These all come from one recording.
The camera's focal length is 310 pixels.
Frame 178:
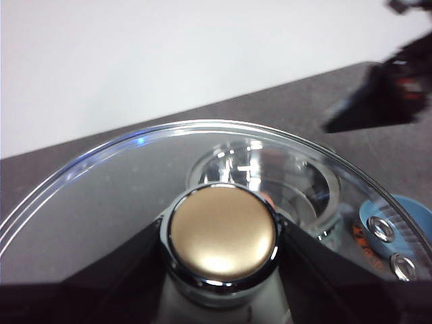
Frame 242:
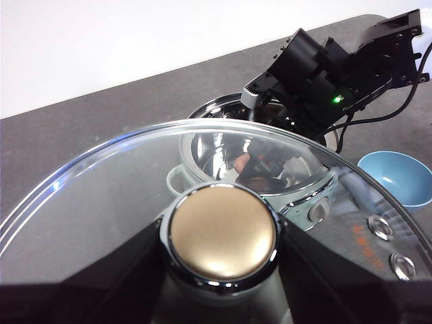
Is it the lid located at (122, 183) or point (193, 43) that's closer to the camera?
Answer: the lid located at (122, 183)
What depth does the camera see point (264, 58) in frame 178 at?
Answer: 95.5 centimeters
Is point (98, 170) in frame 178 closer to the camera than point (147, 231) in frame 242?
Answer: no
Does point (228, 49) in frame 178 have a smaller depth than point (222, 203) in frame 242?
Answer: no
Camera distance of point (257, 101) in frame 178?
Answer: 93.3 centimeters
